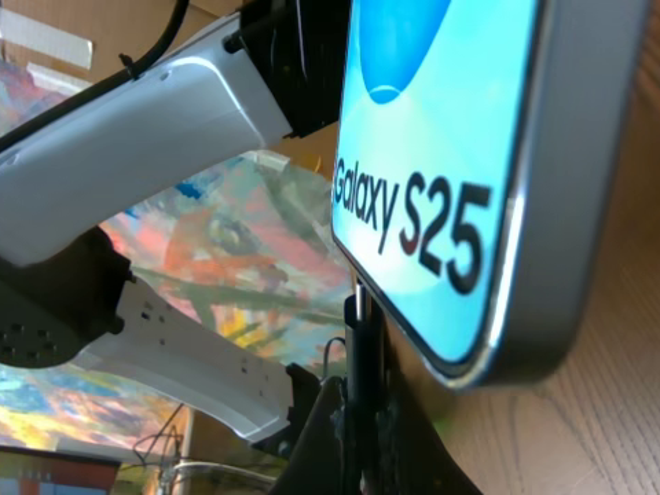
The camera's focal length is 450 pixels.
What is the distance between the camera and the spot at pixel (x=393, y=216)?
2.1 in.
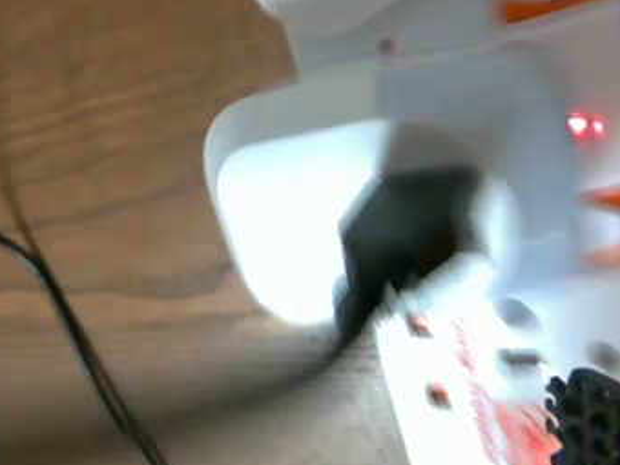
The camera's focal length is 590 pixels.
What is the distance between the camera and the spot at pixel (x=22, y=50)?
7.2 in.
